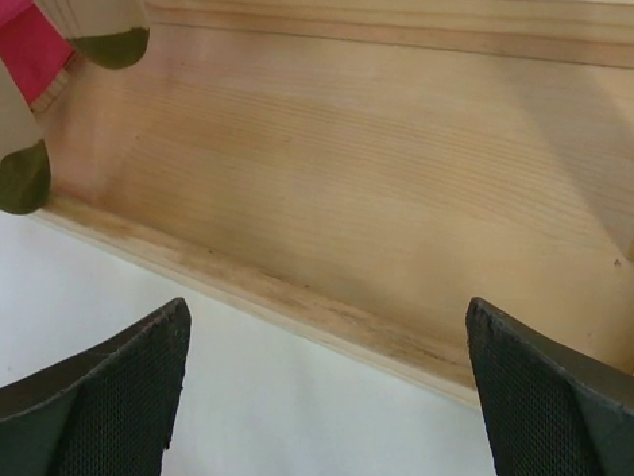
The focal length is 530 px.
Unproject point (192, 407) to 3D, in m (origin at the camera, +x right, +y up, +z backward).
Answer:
(-0.071, -0.097, -0.303)

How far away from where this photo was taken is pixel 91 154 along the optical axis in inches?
17.68

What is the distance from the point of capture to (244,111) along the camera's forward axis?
1.332ft

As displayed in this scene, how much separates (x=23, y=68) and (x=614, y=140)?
46.9cm

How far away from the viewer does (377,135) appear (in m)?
0.348

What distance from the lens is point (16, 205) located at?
33.4cm

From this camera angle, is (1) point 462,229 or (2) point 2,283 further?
(2) point 2,283

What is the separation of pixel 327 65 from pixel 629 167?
0.222 metres

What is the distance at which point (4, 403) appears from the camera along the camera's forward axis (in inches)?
3.20

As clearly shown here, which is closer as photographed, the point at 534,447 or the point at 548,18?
the point at 534,447

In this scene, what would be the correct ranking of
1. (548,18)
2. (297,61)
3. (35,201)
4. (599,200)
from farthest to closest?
(297,61) → (35,201) → (548,18) → (599,200)

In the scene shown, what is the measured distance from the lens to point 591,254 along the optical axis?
0.852 feet

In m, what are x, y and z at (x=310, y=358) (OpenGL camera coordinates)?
(-0.003, -0.066, -0.292)

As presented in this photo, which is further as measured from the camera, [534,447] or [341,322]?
[341,322]

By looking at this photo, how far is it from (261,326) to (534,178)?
179 mm

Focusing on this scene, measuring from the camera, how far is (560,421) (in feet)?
0.291

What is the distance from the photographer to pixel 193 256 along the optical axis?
0.290m

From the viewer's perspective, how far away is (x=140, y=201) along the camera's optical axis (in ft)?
1.305

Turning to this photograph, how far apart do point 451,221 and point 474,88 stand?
0.329ft

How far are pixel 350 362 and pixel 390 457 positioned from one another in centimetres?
5.3

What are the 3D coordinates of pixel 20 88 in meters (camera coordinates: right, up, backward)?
(-0.262, 0.133, -0.471)

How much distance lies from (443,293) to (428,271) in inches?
0.60

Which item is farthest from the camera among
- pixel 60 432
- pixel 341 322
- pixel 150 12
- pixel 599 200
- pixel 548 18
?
pixel 150 12
